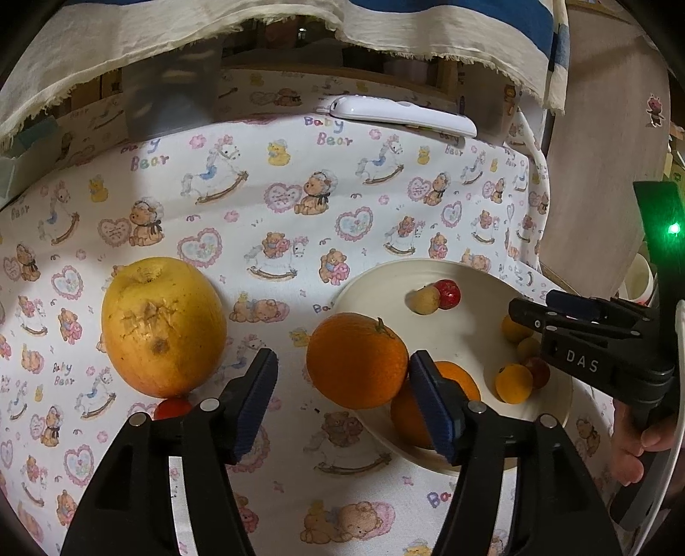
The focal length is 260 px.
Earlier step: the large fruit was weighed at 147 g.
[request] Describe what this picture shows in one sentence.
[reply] A black gripper is held over a surface with a teddy bear pattern, where there are several fruits, some of them on a plate, and a long white object at the back.
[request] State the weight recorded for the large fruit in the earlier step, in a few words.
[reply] 147 g
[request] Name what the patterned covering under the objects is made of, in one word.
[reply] Cloth
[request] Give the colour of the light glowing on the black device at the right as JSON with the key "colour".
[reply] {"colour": "green"}
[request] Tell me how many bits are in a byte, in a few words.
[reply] Eight bits
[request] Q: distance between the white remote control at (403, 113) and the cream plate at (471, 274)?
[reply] 0.16 metres
